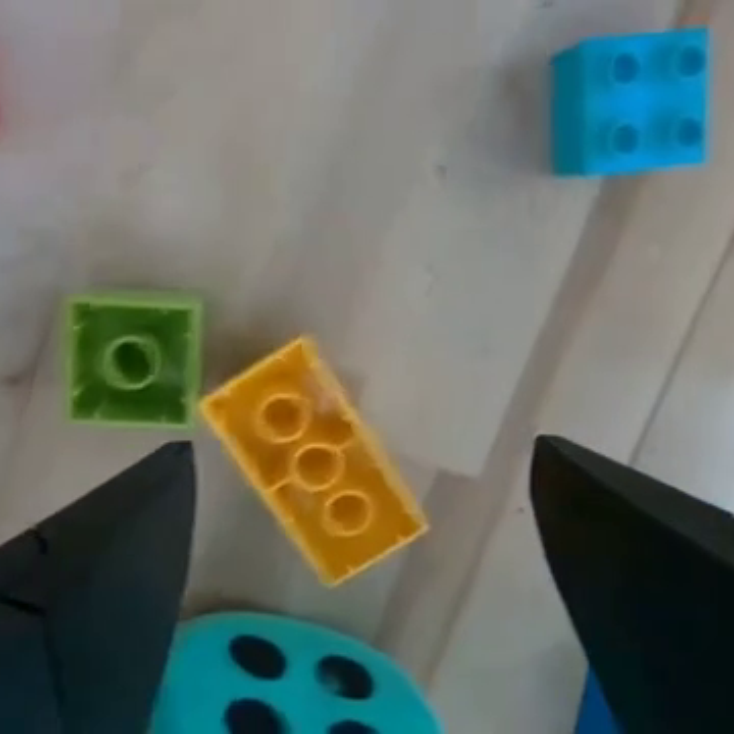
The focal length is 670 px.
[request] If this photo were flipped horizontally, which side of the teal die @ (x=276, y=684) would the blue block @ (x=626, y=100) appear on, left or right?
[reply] left
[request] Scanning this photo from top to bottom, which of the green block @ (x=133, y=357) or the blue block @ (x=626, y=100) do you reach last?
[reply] the green block
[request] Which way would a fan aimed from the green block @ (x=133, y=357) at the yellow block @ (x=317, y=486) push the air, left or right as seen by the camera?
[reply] right
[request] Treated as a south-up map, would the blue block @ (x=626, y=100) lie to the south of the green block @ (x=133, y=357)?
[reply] yes
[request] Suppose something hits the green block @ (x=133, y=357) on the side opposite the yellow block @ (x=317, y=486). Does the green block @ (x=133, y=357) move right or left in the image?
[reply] right
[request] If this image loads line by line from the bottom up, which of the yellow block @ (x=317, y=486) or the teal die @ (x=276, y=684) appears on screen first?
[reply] the teal die
